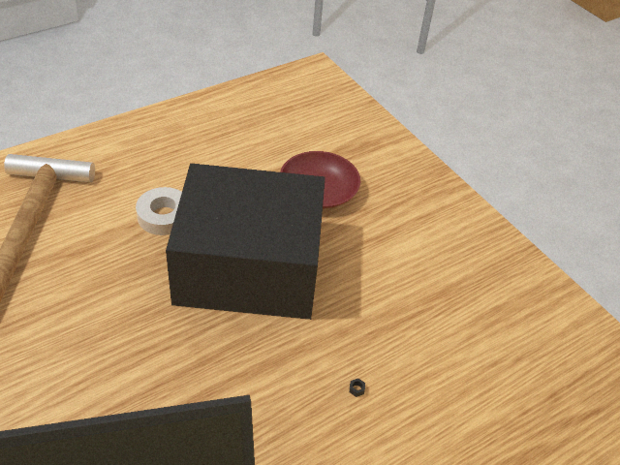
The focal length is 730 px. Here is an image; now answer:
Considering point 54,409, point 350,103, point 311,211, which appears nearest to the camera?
point 54,409

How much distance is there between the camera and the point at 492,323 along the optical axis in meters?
0.858

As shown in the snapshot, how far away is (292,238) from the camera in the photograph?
0.796 metres

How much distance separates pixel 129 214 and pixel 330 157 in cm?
28.1

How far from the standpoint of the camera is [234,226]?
80.2 centimetres

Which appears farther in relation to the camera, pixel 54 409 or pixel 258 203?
pixel 258 203

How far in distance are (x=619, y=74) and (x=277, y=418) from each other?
231.0 centimetres

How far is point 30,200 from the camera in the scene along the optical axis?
0.905 m

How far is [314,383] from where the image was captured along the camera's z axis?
785 mm

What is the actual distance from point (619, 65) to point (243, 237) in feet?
7.529

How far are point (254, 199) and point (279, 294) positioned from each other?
0.368 ft

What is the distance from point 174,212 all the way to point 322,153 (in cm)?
22.3

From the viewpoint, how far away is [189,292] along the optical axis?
821 mm

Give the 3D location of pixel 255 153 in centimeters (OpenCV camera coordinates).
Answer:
(-7.7, -11.1, 103.3)

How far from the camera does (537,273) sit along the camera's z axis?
916mm

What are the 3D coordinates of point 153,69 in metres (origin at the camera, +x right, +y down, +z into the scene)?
(-0.519, -0.541, 2.435)

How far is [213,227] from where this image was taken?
0.799 meters

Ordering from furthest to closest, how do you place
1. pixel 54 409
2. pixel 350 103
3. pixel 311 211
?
1. pixel 350 103
2. pixel 311 211
3. pixel 54 409

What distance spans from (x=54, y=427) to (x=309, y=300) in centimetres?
35.4

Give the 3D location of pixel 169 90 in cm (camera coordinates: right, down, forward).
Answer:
(-45.3, -45.7, 236.2)

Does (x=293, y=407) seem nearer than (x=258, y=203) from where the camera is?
Yes

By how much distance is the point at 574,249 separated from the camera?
200.4 centimetres

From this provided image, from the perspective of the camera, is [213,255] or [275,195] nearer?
[213,255]
